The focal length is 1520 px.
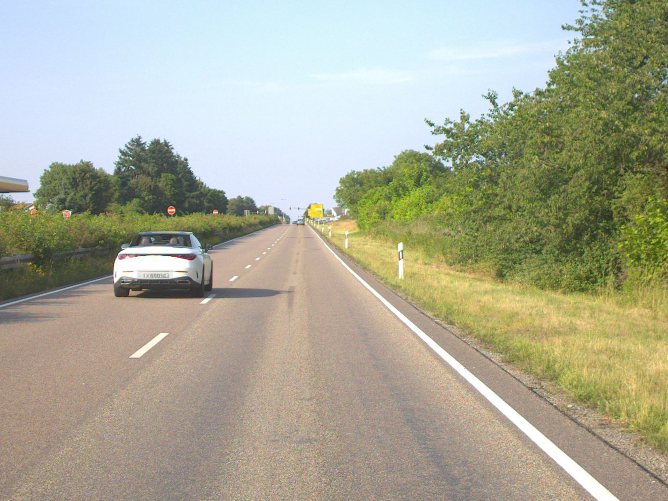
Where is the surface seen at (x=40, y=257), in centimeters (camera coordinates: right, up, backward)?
(-721, -18, -3714)

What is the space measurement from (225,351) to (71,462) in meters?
8.74

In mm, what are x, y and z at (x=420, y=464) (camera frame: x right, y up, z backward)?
(554, -1363, -9718)

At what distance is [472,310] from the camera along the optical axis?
26.3 metres

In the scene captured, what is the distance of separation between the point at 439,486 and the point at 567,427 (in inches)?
117

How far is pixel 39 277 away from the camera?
33.5 m

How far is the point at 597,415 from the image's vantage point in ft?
41.8

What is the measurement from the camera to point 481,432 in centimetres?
1130

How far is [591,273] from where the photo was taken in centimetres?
4240

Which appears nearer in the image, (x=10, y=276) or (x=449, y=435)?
(x=449, y=435)

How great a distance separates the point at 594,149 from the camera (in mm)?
42960

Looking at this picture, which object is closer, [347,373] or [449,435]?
[449,435]

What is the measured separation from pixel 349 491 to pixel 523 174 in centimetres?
3696

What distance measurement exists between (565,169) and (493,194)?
7.54 ft

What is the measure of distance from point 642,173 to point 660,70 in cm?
663

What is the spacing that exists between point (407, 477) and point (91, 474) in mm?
1934

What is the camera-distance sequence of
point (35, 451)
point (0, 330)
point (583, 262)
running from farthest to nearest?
point (583, 262)
point (0, 330)
point (35, 451)

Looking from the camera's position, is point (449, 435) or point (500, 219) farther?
point (500, 219)

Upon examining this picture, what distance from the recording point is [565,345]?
18.5 m

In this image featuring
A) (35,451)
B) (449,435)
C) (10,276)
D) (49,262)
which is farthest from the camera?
(49,262)

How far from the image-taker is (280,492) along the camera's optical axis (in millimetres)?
8697

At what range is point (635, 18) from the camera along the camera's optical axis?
2175 inches

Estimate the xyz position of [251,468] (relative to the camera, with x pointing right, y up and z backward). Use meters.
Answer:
(-0.52, -1.36, -9.49)
